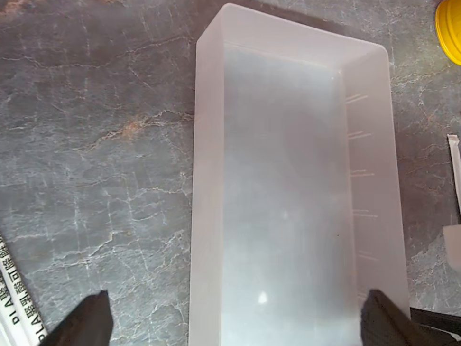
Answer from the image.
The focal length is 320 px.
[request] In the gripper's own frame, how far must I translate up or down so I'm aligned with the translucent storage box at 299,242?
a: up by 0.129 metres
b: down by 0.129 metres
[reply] b
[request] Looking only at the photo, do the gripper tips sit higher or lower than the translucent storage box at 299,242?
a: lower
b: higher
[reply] a
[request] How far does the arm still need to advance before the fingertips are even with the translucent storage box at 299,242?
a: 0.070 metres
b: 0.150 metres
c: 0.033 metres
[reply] b
